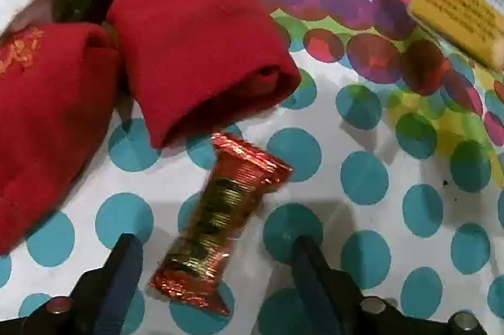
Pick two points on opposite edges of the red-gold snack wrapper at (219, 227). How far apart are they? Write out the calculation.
Physical size: about 6.5 cm
Opposite edges: (186, 305), (254, 146)
Size in the image = sqrt((254 - 186)^2 + (305 - 146)^2) = 173 px
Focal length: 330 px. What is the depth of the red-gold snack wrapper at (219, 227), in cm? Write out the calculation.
Depth = focal length * physical size / size in the image = 330 * 6.5 / 173 = 12.4 cm
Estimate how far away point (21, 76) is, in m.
0.09
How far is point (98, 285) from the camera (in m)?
0.08
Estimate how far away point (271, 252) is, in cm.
12.1
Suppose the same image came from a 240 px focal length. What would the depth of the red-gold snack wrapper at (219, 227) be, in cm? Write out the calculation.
Depth = focal length * physical size / size in the image = 240 * 6.5 / 173 = 9.0 cm
